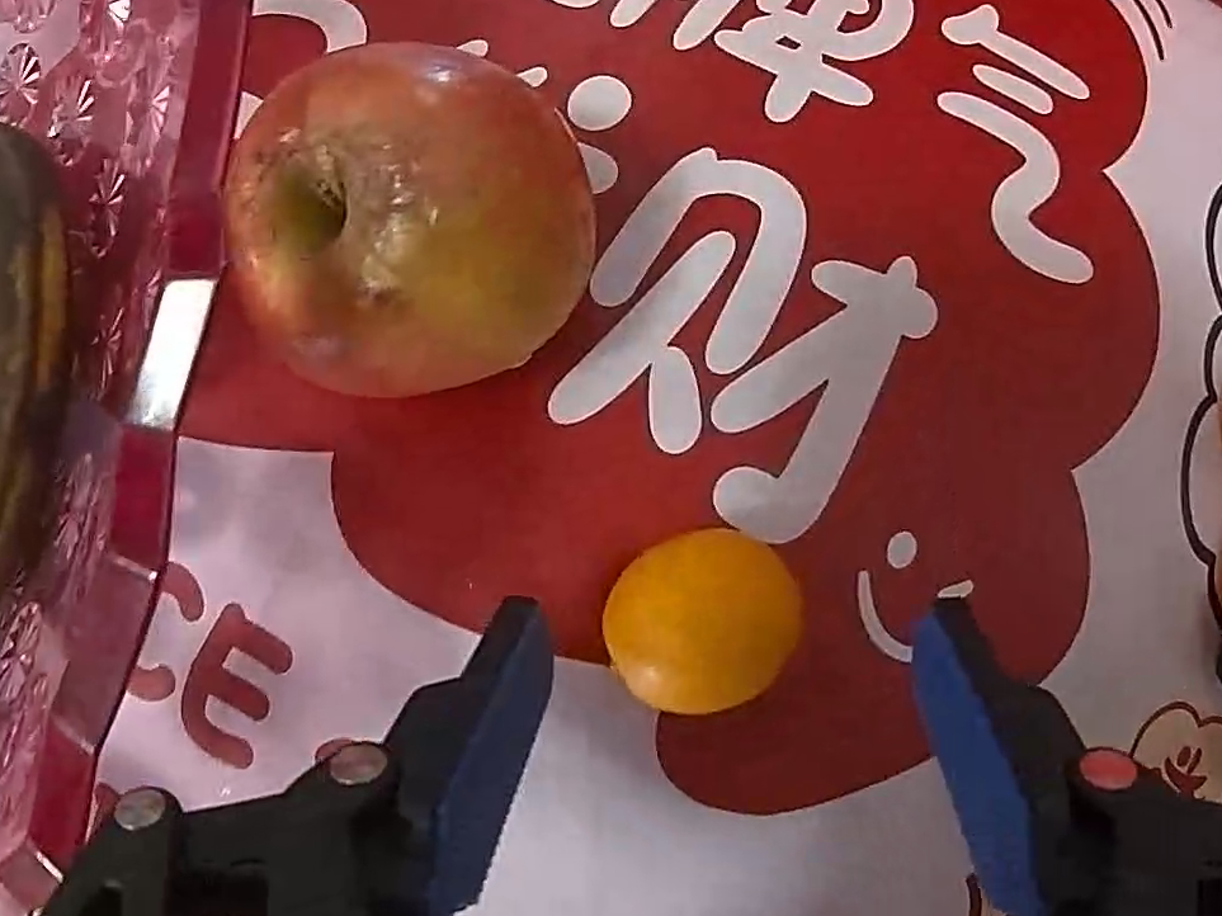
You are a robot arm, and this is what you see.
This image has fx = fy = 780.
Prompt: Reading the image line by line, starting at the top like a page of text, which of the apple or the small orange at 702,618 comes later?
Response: the small orange

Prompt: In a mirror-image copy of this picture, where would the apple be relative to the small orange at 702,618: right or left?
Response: right

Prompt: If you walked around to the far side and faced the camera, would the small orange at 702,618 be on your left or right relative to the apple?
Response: left

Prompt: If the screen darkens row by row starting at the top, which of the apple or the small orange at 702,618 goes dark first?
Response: the apple

